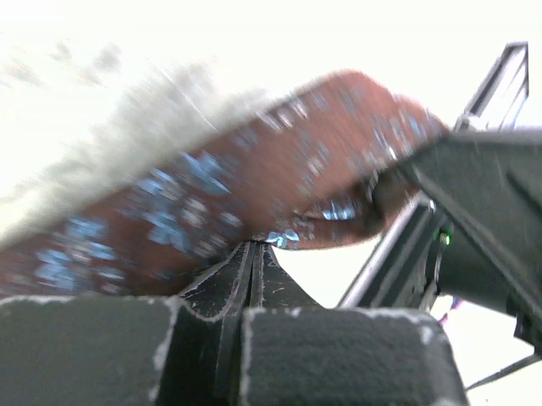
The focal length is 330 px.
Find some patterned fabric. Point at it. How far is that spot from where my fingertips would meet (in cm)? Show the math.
Where the fingertips would meet: at (256, 244), depth ≈ 14.9 cm
Patterned fabric: at (290, 181), depth ≈ 12.0 cm
Forward = object depth - fingertip depth = 12.0 - 14.9 = -2.9 cm
Right of the fingertips ≈ 1.3 cm
Down from the fingertips ≈ -2.6 cm
Straight-line distance = √(forward² + right² + down²) = √((-2.9)² + 1.3² + (-2.6)²) = 4.1 cm
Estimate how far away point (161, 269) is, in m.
0.11
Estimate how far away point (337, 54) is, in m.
0.17
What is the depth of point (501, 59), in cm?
34.9
